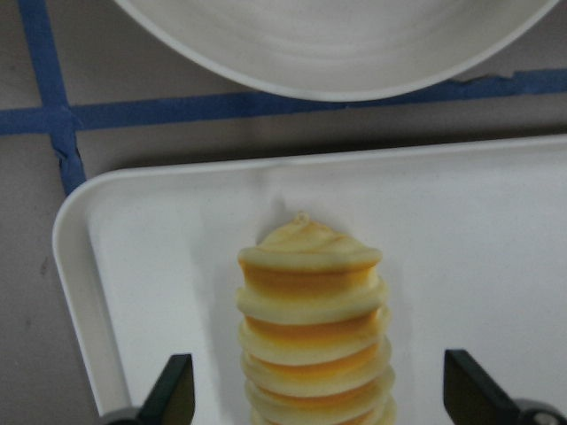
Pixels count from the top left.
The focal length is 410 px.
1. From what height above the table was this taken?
around 17.3 centimetres
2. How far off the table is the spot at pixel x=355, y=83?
around 2.3 centimetres
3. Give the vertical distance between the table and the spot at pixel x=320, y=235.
around 2.1 centimetres
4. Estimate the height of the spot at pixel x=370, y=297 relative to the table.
around 3.7 centimetres
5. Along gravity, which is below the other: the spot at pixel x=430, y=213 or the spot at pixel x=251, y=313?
the spot at pixel x=430, y=213
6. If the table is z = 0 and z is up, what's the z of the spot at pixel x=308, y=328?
around 4.2 centimetres
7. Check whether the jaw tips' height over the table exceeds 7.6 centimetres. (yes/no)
no
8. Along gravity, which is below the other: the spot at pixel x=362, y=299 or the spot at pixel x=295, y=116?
the spot at pixel x=295, y=116
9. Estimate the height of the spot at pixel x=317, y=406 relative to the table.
around 4.5 centimetres
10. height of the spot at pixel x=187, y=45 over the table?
around 2.9 centimetres
